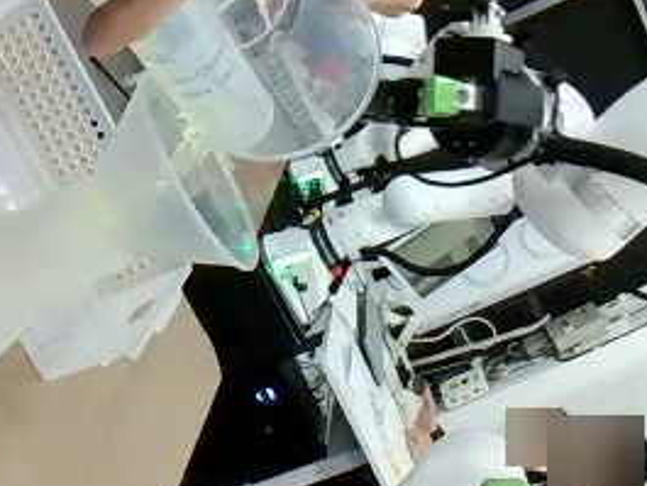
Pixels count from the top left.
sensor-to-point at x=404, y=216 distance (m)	1.90
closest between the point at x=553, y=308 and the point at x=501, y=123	point at x=501, y=123
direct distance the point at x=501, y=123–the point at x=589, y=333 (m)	4.39
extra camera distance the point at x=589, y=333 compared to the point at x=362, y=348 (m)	2.47
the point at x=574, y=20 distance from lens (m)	4.41
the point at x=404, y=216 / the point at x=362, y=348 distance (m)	0.50
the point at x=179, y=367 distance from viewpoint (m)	0.85
